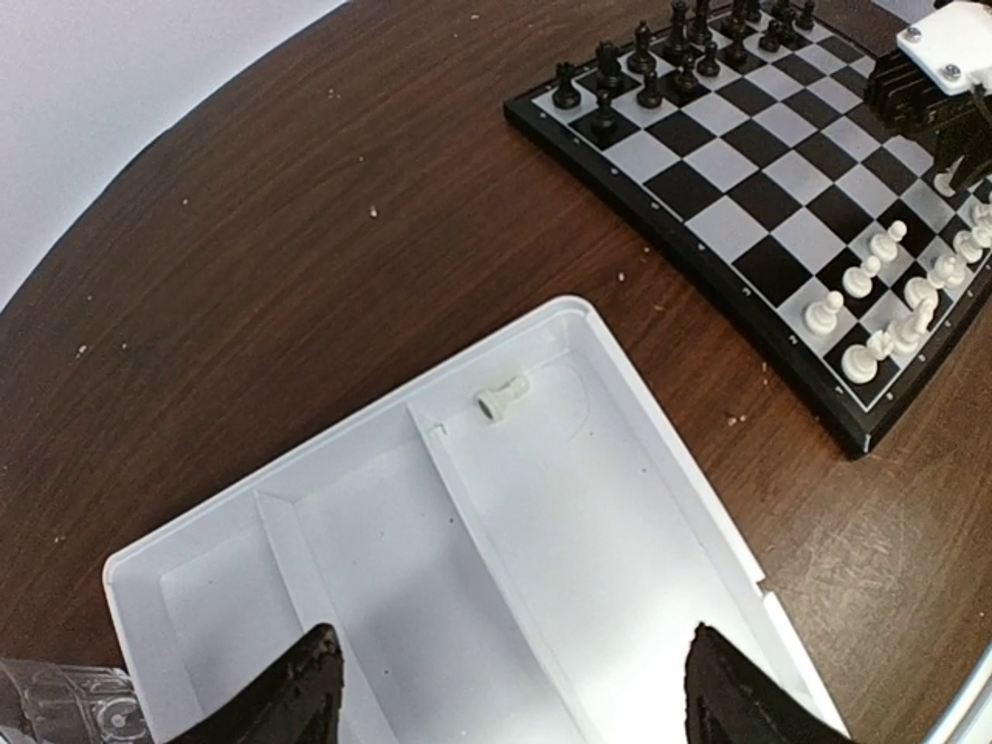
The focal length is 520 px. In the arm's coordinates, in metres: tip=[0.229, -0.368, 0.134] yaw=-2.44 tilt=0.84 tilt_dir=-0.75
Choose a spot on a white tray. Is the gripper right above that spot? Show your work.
White tray: at (515, 574)
Going straight down, the gripper lands at: (551, 626)
Offset right in the picture ≈ -0.015 m
Offset up in the picture ≈ 0.022 m
Picture right, in the arm's axes = (cos(yaw), sin(yaw)) = (cos(-2.44), sin(-2.44)) = (-0.764, -0.645)
Picture up, in the arm's axes = (-sin(yaw), cos(yaw)) = (0.645, -0.764)
Move = offset right · picture right + offset up · picture up = -0.015 · (-0.764, -0.645) + 0.022 · (0.645, -0.764) = (0.026, -0.007) m
Goal = tip + move = (0.229, -0.368) + (0.026, -0.007) = (0.255, -0.375) m
Length of the move = √(0.026² + (-0.007)²) = 0.027 m
Lined up (within 0.02 m)? 0.027 ≥ 0.02, so no
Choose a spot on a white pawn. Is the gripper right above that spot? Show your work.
White pawn: at (822, 313)
Going straight down, the gripper lands at: (551, 626)
Offset right in the picture ≈ 0.129 m
Offset up in the picture ≈ 0.125 m
Picture right, in the arm's axes = (cos(yaw), sin(yaw)) = (cos(-2.44), sin(-2.44)) = (-0.764, -0.645)
Picture up, in the arm's axes = (-sin(yaw), cos(yaw)) = (0.645, -0.764)
Move = offset right · picture right + offset up · picture up = 0.129 · (-0.764, -0.645) + 0.125 · (0.645, -0.764) = (-0.018, -0.179) m
Goal = tip + move = (0.229, -0.368) + (-0.018, -0.179) = (0.211, -0.547) m
Length of the move = √((-0.018)² + (-0.179)²) = 0.180 m
Lined up (within 0.02 m)? 0.180 ≥ 0.02, so no
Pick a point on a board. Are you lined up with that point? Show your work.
Board: at (763, 179)
Going straight down, the gripper lands at: (551, 626)
Offset right in the picture ≈ 0.124 m
Offset up in the picture ≈ 0.215 m
Picture right, in the arm's axes = (cos(yaw), sin(yaw)) = (cos(-2.44), sin(-2.44)) = (-0.764, -0.645)
Picture up, in the arm's axes = (-sin(yaw), cos(yaw)) = (0.645, -0.764)
Move = offset right · picture right + offset up · picture up = 0.124 · (-0.764, -0.645) + 0.215 · (0.645, -0.764) = (0.044, -0.244) m
Goal = tip + move = (0.229, -0.368) + (0.044, -0.244) = (0.273, -0.612) m
Length of the move = √(0.044² + (-0.244)²) = 0.248 m
Lined up (within 0.02 m)? 0.248 ≥ 0.02, so no
